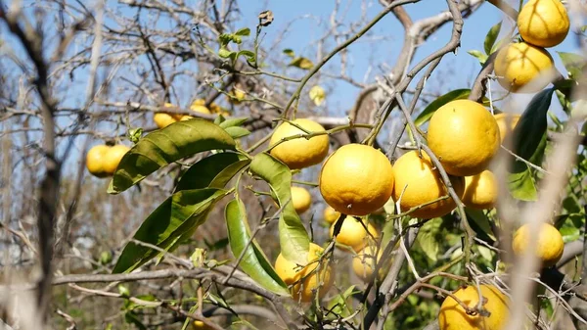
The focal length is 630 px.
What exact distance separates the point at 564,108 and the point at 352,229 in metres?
0.51

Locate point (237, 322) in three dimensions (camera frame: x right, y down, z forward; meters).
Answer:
(-0.08, 0.22, 0.88)

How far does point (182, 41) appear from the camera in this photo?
2.20 metres

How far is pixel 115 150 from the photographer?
5.52 feet

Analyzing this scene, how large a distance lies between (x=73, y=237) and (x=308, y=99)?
49.1 inches

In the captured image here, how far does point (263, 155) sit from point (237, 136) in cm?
14

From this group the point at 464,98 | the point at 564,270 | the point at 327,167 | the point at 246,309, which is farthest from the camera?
the point at 564,270

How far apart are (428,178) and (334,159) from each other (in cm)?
11

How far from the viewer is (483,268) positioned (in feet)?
5.78

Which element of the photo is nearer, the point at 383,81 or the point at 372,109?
the point at 383,81

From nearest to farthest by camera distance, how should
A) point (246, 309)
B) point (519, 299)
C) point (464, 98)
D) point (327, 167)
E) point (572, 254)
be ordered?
point (519, 299) < point (327, 167) < point (464, 98) < point (572, 254) < point (246, 309)

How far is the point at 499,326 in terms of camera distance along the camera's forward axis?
64 centimetres

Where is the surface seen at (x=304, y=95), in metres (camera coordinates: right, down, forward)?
(0.05, -0.30, 2.73)

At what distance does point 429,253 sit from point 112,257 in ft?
4.23

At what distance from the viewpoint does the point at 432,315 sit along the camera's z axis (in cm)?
235

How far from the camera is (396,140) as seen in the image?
0.72 meters

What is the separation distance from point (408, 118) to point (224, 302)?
435 mm

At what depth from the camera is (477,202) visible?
0.85m

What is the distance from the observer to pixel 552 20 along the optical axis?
2.81 feet

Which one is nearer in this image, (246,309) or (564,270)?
(246,309)

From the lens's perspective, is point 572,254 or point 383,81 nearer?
point 572,254

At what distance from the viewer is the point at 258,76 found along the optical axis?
2.04m

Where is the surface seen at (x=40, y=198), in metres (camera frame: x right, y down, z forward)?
(-0.13, 0.02, 0.32)
